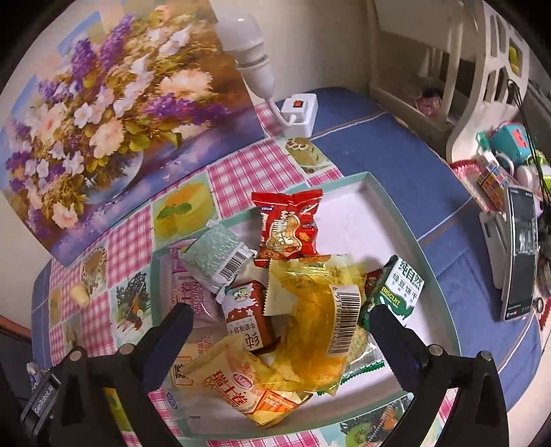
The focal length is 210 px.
Q: Let me check the distance from the yellow packet near (x=316, y=323) to the spot at pixel (x=251, y=366). In millimetres, please. Roughly is fine. Number only.
A: 63
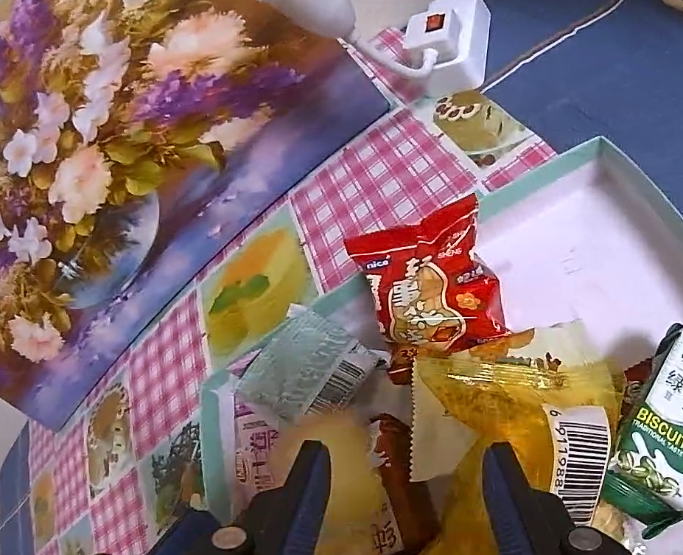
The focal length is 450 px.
Q: Let me check the distance from the yellow pack near (x=512, y=404) to the spot at pixel (x=522, y=528). In millimetres, please. Roughly is fine. Number only.
A: 63
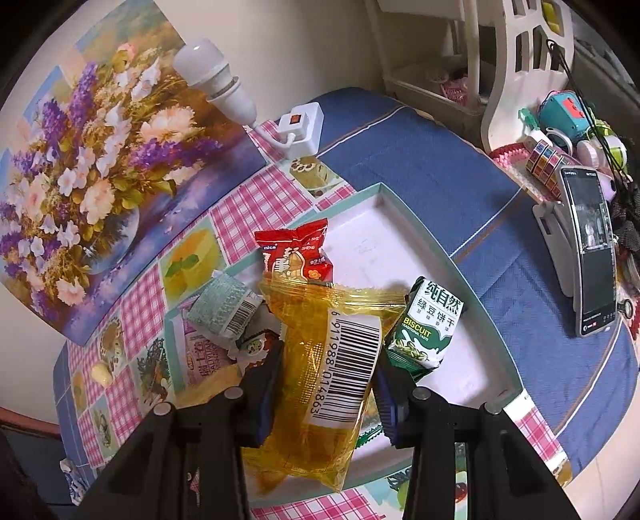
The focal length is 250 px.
Q: Let me check the distance from the tray near (x=420, y=224) to the green biscuit packet near (x=429, y=323). In millimetres, please. Roughly is fine. Number only.
A: 90
